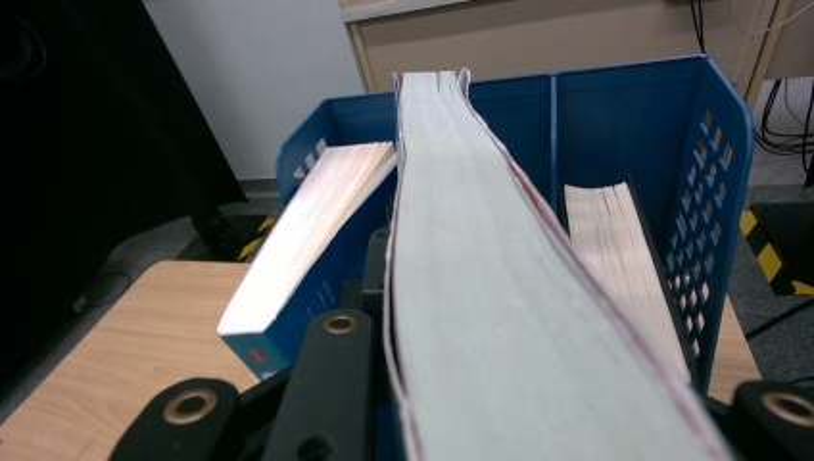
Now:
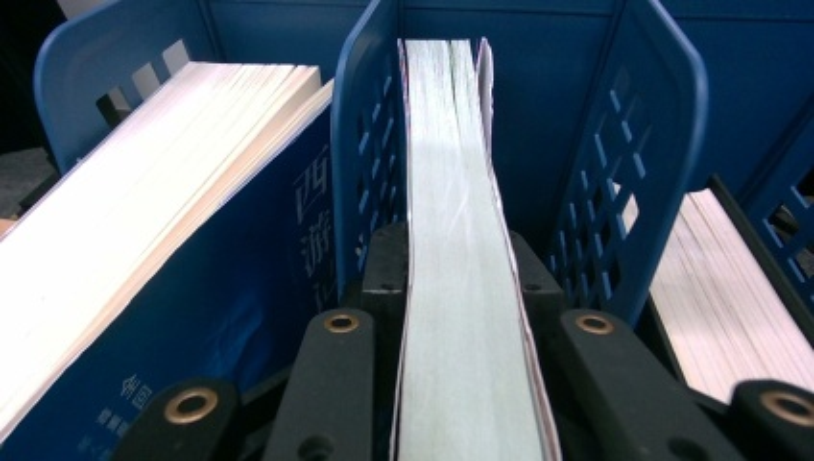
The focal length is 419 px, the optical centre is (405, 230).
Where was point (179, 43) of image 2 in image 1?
[322, 139]
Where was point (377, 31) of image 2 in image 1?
hidden
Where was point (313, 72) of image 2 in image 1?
[390, 144]
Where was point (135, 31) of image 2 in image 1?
[305, 139]
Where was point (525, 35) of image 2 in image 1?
[503, 109]
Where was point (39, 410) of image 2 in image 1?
[304, 280]
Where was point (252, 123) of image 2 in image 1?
[362, 176]
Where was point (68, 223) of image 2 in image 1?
[294, 225]
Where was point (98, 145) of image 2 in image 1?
[296, 193]
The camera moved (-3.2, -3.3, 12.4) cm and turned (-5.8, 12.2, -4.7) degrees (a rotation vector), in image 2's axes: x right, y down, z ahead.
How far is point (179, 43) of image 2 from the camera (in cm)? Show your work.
In image 1: (322, 139)
Lens distortion: small
Without the rotation = (322, 139) rotated by (5.8, -12.2, 4.7) degrees = (230, 74)
Disparity in x = 230 - 179 = 51 px
Pixels from centre = 230 - 405 = -175 px
Depth = (focal length * move right - pixels from centre * move ahead) / disparity = (419 * (-3.2) - (-175) * 12.4) / 51 = (-1340.8 - (-2170)) / 51 = 829.2 / 51 = 16.3 cm
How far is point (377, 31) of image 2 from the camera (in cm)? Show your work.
In image 1: hidden, so can't triangulate
Estimated depth: about 12.8 cm
